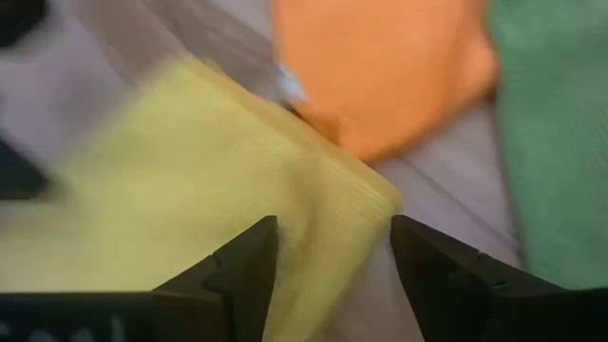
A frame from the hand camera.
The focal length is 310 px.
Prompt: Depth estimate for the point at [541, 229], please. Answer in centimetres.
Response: ~10.8 centimeters

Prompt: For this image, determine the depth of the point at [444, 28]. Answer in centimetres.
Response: ~14.7 centimeters

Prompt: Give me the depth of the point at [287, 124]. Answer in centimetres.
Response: ~12.8 centimeters

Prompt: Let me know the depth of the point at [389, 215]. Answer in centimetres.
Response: ~10.8 centimeters

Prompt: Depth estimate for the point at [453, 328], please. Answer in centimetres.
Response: ~7.1 centimeters

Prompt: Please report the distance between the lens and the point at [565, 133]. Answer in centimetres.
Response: ~11.7 centimeters

